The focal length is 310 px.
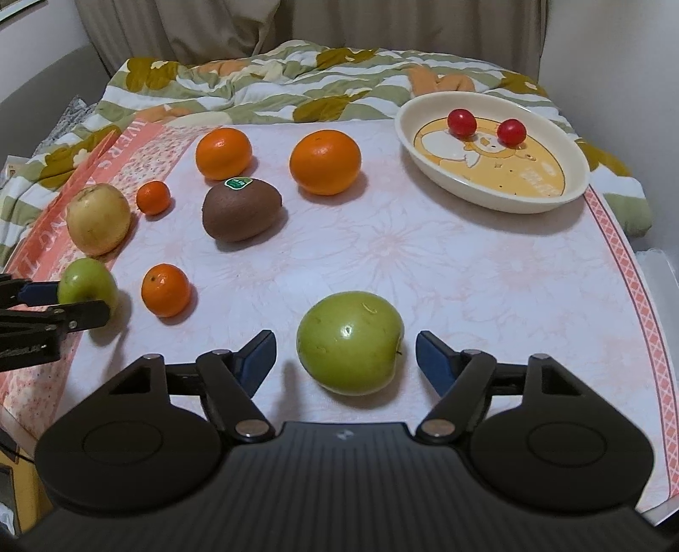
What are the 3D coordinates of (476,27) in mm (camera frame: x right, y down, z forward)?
(587, -1032, 1029)

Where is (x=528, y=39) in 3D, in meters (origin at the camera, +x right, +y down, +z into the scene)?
(0.779, -0.934, 0.916)

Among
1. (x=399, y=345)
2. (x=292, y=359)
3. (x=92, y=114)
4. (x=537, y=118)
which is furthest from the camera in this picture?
(x=92, y=114)

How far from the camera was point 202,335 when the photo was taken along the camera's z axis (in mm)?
194

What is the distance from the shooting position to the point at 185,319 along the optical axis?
0.203 meters

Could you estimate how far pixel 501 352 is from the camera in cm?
17.2

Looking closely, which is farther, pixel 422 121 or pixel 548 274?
pixel 422 121

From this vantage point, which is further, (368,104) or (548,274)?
(368,104)

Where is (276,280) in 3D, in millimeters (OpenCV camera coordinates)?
(-47, 13, 218)

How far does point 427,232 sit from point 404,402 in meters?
0.127

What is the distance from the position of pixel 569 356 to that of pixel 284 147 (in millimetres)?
321

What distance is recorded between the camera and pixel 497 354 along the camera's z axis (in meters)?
0.172

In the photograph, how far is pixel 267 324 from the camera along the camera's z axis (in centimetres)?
19.7

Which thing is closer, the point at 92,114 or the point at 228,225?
the point at 228,225

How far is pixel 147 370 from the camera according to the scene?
0.076 m

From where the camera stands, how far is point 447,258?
0.218 metres

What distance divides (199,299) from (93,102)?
1.622 metres

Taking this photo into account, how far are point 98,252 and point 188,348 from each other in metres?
0.153

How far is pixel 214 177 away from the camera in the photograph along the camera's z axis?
28.4 centimetres

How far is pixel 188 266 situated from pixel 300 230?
0.095m

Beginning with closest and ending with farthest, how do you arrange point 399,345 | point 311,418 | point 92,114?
point 399,345
point 311,418
point 92,114

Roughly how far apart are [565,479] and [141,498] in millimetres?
70

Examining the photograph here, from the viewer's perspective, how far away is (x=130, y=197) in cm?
30.2
